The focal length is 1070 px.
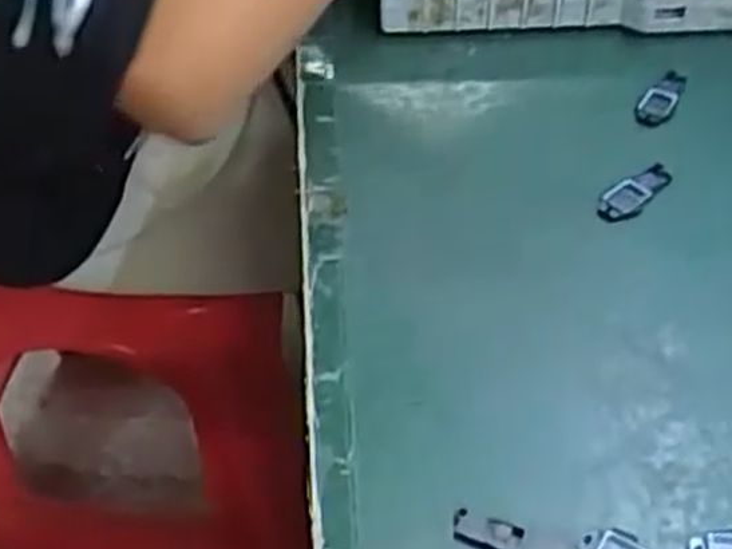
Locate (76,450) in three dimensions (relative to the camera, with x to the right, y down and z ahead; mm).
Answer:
(-329, 200, 1236)

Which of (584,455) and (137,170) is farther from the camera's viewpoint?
(137,170)

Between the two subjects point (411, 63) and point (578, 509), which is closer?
point (578, 509)

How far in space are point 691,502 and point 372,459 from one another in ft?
0.349

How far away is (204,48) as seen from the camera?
46.1cm

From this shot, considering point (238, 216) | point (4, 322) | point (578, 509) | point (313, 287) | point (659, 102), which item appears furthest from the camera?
point (4, 322)

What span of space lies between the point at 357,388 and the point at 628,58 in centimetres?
23.2

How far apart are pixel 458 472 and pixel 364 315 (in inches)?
3.00

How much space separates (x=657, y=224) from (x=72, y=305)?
50.6cm

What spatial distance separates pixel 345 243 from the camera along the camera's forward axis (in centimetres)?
43.0

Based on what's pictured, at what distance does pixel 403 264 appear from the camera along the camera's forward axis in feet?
1.382

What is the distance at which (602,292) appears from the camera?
0.407 meters

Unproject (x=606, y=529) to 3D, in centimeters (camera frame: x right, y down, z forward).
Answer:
(7.7, 8.1, 33.8)

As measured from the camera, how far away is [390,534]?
344 millimetres

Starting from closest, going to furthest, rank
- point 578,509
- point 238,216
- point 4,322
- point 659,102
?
1. point 578,509
2. point 659,102
3. point 238,216
4. point 4,322

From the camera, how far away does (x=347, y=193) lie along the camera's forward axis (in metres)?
0.447

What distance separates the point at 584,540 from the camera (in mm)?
335

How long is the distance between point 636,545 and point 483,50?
0.265 meters

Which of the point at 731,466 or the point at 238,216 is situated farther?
the point at 238,216

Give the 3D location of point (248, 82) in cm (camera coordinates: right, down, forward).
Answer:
(-5.3, -8.6, 47.9)

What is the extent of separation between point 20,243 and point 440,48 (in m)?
0.385

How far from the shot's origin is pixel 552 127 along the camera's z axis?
46.9 centimetres

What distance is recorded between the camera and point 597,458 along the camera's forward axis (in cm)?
35.7
